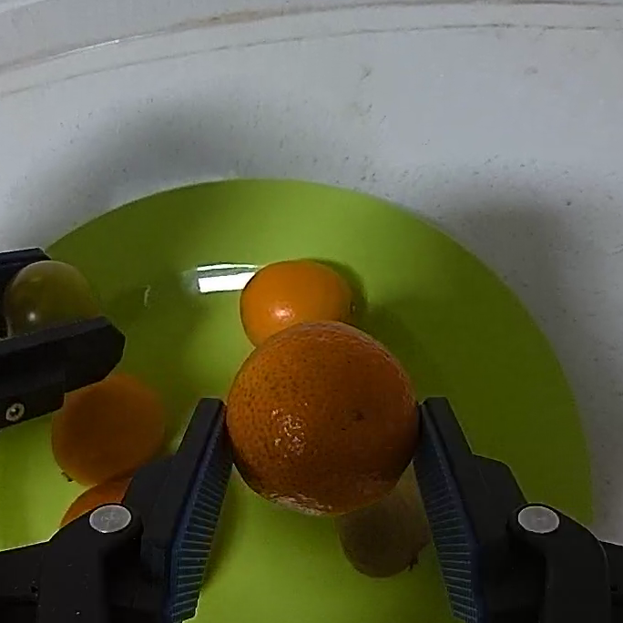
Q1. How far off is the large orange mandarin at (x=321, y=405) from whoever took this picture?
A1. approximately 101 mm

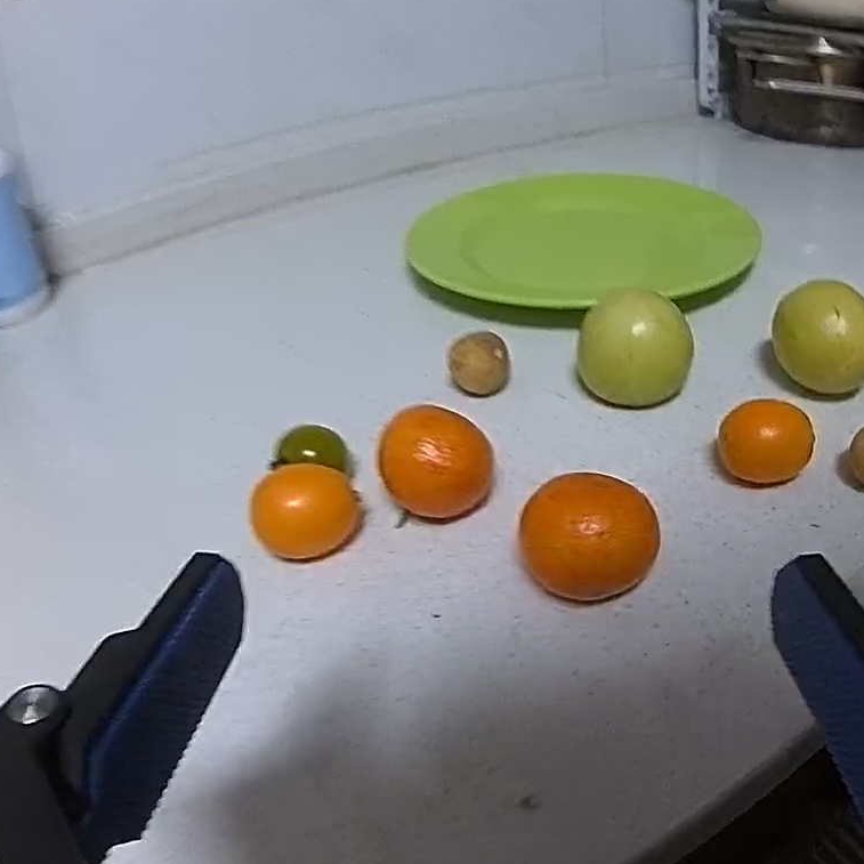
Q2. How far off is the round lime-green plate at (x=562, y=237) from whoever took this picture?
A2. approximately 456 mm

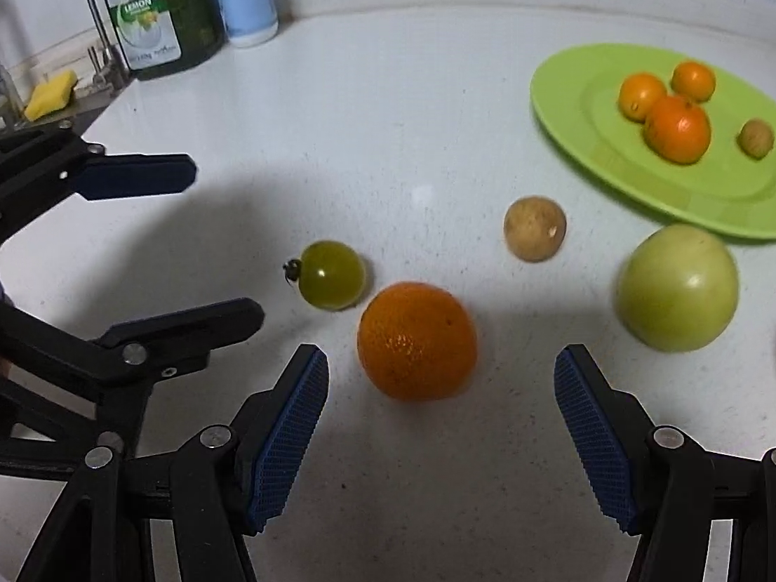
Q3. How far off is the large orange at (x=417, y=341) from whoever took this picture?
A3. approximately 129 mm

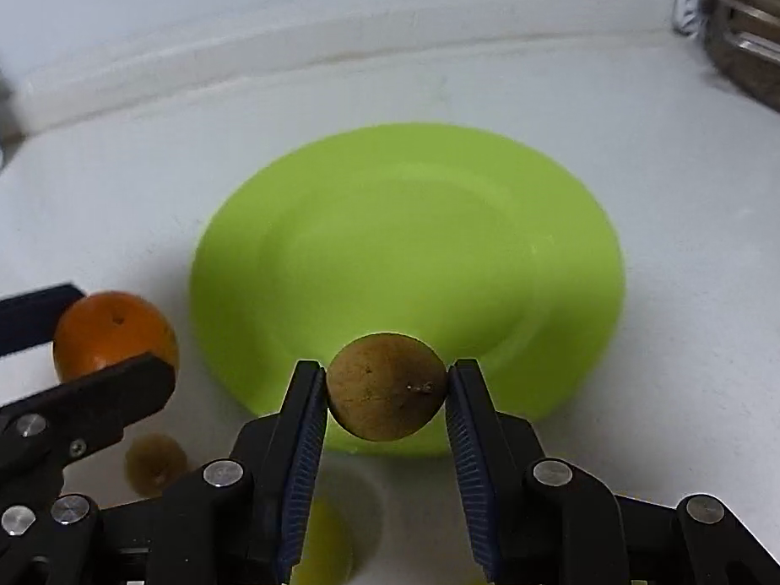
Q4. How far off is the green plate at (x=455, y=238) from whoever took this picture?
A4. approximately 283 mm

